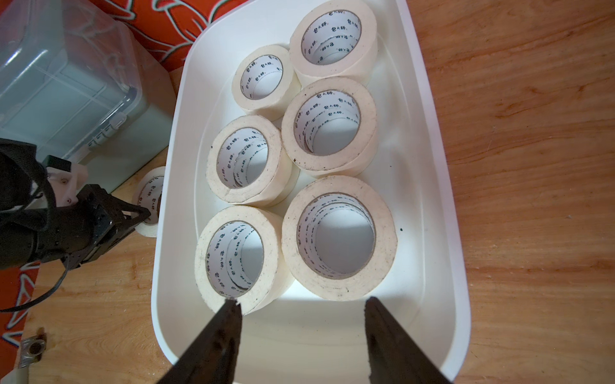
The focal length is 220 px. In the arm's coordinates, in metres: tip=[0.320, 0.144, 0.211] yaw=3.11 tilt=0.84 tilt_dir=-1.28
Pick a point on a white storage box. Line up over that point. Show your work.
White storage box: pixel (304, 336)
Spot straight below the gripper: (346, 286)
Offset right in the image: about -0.069 m
Offset up in the image: about -0.063 m
Image right, in the arm's axes = (cos(yaw), sin(yaw)) = (cos(3.11), sin(3.11)) = (-1.000, 0.032)
Image up, in the arm's axes = (-sin(yaw), cos(yaw)) = (-0.032, -1.000)
Move = offset right * image right + offset up * image up = -0.069 * (-1.000, 0.032) + (-0.063) * (-0.032, -1.000) = (0.071, 0.061) m
New position = tip + move = (0.320, 0.144) + (0.071, 0.061) = (0.391, 0.205) m
Length of the move = sqrt(0.071^2 + 0.061^2) = 0.094 m
Lined up already (within 0.02 m)? 0.094 >= 0.02, so no
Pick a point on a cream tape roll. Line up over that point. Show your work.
Cream tape roll: pixel (334, 40)
Spot straight below the gripper: (346, 286)
Offset right in the image: about -0.005 m
Offset up in the image: about 0.329 m
Image right, in the arm's axes = (cos(yaw), sin(yaw)) = (cos(3.11), sin(3.11)) = (-1.000, 0.032)
Image up, in the arm's axes = (-sin(yaw), cos(yaw)) = (-0.032, -1.000)
Move = offset right * image right + offset up * image up = -0.005 * (-1.000, 0.032) + 0.329 * (-0.032, -1.000) = (-0.006, -0.329) m
New position = tip + move = (0.320, 0.144) + (-0.006, -0.329) = (0.314, -0.185) m
Length of the move = sqrt((-0.006)^2 + (-0.329)^2) = 0.329 m
Lined up already (within 0.02 m)? 0.329 >= 0.02, so no
